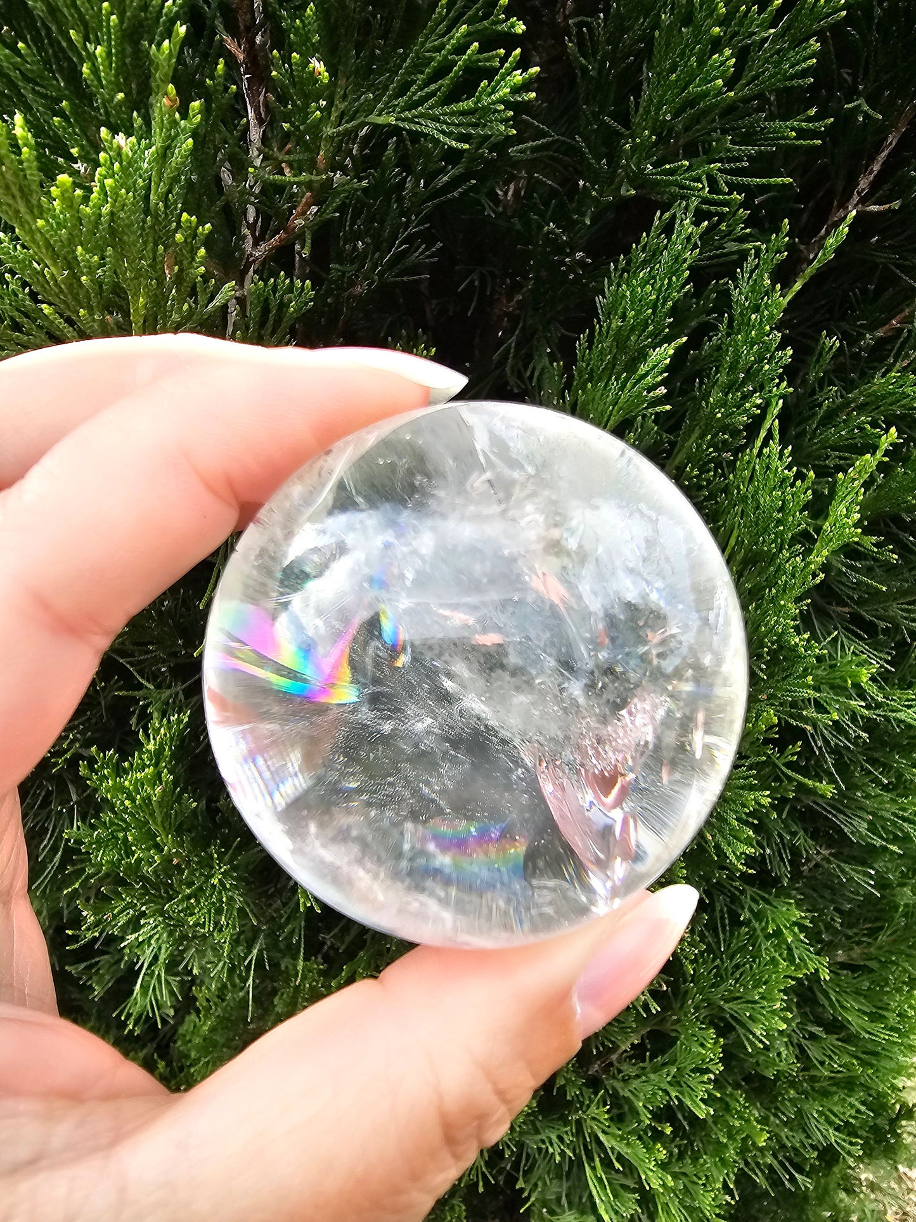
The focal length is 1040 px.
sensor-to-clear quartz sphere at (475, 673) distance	12 centimeters
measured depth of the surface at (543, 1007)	12 centimeters
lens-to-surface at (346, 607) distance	12 centimeters
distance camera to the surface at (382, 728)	12 centimeters
